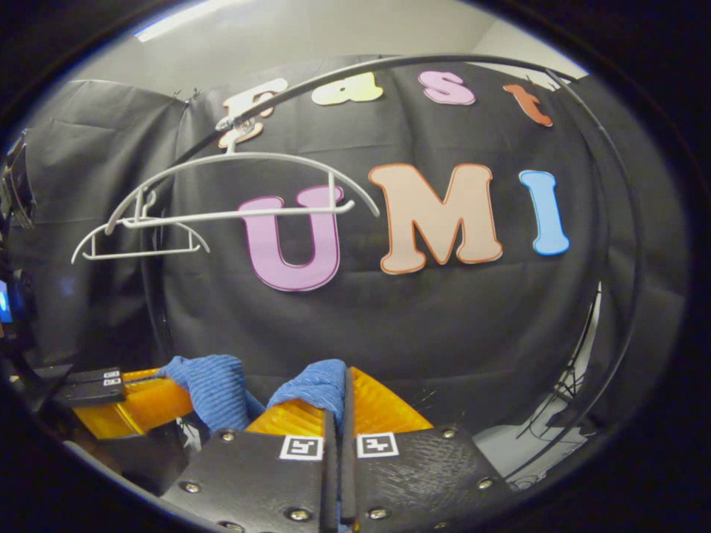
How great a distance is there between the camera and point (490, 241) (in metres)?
0.56

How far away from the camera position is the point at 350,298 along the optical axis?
578mm

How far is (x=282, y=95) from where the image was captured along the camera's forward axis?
21.9 cm

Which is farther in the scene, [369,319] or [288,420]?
[369,319]

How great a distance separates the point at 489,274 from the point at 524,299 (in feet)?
0.53

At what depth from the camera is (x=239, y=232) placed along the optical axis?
59.0cm

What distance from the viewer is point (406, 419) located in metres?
0.08

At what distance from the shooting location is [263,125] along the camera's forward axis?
58.3 centimetres

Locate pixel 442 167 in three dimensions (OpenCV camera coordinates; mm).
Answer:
(239, -301, 562)

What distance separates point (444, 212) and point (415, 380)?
52.0 cm

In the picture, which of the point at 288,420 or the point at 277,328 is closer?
the point at 288,420

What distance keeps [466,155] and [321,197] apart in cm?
43.5

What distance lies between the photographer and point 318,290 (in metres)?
0.58

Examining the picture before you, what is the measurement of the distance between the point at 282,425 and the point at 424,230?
55.3 centimetres

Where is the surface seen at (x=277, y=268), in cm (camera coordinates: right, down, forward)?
(-20.0, 0.5, 58.8)

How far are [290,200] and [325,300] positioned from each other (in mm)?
307

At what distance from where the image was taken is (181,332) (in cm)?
55.3

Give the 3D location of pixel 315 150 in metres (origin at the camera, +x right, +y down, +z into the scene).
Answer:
(-0.104, -0.364, 0.579)

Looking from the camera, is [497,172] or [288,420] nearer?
[288,420]

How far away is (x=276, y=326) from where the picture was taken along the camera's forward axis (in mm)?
595

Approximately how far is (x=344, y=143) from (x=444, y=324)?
611mm
